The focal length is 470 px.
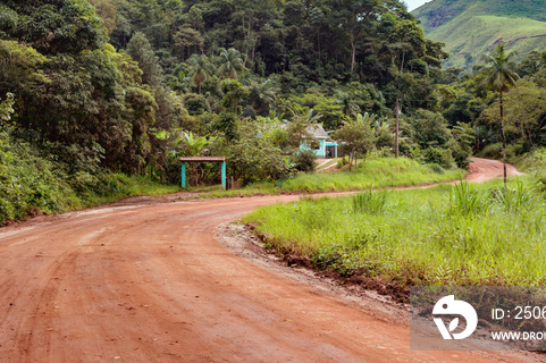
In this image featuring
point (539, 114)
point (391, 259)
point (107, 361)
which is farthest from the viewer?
point (539, 114)

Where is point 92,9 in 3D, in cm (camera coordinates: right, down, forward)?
(-759, -724, 1868)

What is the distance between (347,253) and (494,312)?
2.53m

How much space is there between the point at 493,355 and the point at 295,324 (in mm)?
1633

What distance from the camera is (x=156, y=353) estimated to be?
365 centimetres

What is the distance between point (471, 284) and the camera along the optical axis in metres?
5.59

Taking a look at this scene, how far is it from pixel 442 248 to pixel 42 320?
526 cm

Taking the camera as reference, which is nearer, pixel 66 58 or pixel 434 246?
pixel 434 246

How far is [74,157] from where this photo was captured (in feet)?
58.9

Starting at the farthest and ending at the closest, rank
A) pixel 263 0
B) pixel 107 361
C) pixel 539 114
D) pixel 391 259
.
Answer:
pixel 263 0
pixel 539 114
pixel 391 259
pixel 107 361

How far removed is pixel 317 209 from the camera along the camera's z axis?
10.8 metres

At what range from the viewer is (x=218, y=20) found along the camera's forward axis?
72158 millimetres

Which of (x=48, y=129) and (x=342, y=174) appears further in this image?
(x=342, y=174)

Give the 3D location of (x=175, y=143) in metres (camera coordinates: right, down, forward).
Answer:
(-5.87, -2.29, 27.53)

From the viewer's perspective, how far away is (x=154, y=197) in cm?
2183

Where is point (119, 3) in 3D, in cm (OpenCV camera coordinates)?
(-2013, -2336, 5859)

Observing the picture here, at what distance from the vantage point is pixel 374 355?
3853 mm

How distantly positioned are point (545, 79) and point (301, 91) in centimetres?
2893

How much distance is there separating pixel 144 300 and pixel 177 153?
22920 mm

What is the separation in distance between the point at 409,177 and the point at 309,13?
47511 mm

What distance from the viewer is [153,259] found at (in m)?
7.63

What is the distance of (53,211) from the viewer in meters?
14.9

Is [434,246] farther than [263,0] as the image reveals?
No
